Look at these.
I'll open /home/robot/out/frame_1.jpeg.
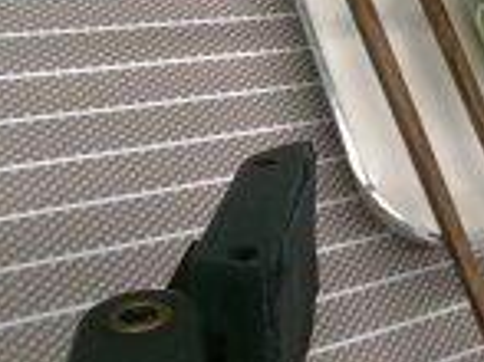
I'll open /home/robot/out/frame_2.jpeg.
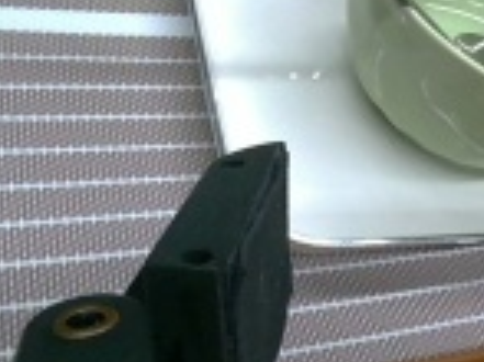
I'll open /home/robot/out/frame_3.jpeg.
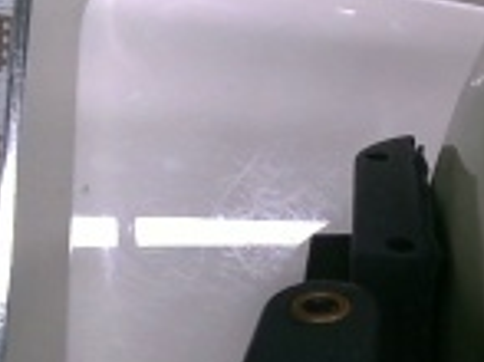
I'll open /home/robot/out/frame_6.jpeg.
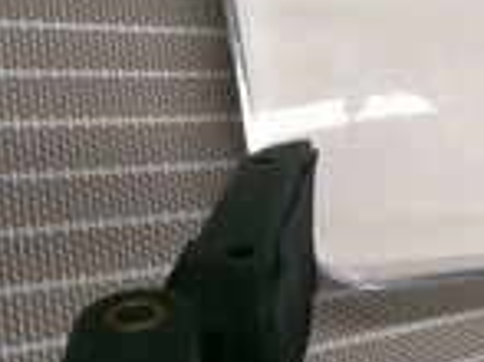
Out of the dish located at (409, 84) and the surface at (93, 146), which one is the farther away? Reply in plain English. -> As for the dish located at (409, 84) and the surface at (93, 146), the farther away is the dish located at (409, 84).
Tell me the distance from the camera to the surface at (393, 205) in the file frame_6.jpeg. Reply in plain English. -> The depth of the surface at (393, 205) in the file frame_6.jpeg is 19.8 centimeters.
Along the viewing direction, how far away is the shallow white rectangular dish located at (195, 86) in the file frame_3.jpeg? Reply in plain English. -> The z-distance from the camera to the shallow white rectangular dish located at (195, 86) in the file frame_3.jpeg is 12.9 centimeters.
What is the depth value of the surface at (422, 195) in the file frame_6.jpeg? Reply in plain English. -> The camera depth at the surface at (422, 195) in the file frame_6.jpeg is 20.2 centimeters.
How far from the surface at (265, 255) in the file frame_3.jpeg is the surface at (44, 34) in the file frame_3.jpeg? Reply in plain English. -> distance from the surface at (44, 34) in the file frame_3.jpeg to the surface at (265, 255) in the file frame_3.jpeg is roughly 4.8 centimeters
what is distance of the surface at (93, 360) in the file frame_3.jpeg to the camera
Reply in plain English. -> The distance from the camera to the surface at (93, 360) in the file frame_3.jpeg is 10.8 centimeters.
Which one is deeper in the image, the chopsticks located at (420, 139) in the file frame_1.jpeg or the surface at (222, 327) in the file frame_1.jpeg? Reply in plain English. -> Between the surface at (222, 327) in the file frame_1.jpeg and the chopsticks located at (420, 139) in the file frame_1.jpeg, the more distant from the lens is the chopsticks located at (420, 139) in the file frame_1.jpeg.
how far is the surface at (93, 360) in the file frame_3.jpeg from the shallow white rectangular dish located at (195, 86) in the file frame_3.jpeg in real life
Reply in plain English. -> The estimated distance from the surface at (93, 360) in the file frame_3.jpeg to the shallow white rectangular dish located at (195, 86) in the file frame_3.jpeg is 4.9 centimeters.
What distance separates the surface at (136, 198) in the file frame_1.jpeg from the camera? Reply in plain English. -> The photo places the surface at (136, 198) in the file frame_1.jpeg at a depth of 18.4 centimeters.
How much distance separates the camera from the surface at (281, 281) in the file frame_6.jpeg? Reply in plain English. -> The surface at (281, 281) in the file frame_6.jpeg has a depth from the camera of 8.5 centimeters.
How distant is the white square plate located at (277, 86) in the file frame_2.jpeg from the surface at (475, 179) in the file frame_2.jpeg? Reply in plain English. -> The Euclidean distance from the surface at (475, 179) in the file frame_2.jpeg to the white square plate located at (277, 86) in the file frame_2.jpeg measures 8.1 centimeters.
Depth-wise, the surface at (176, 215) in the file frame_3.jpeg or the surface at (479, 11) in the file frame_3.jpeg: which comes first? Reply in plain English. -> Looking at the surface at (176, 215) in the file frame_3.jpeg and the surface at (479, 11) in the file frame_3.jpeg, what sits nearer the lens is the surface at (176, 215) in the file frame_3.jpeg.
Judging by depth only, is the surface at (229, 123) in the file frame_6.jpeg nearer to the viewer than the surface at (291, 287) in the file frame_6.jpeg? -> No.
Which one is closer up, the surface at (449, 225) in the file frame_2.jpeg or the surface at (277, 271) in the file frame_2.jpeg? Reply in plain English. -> For the surface at (449, 225) in the file frame_2.jpeg versus the surface at (277, 271) in the file frame_2.jpeg, closer to the camera is the surface at (277, 271) in the file frame_2.jpeg.
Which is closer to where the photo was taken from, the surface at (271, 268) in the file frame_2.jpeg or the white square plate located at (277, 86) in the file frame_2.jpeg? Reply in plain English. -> For the surface at (271, 268) in the file frame_2.jpeg versus the white square plate located at (277, 86) in the file frame_2.jpeg, closer to the camera is the surface at (271, 268) in the file frame_2.jpeg.
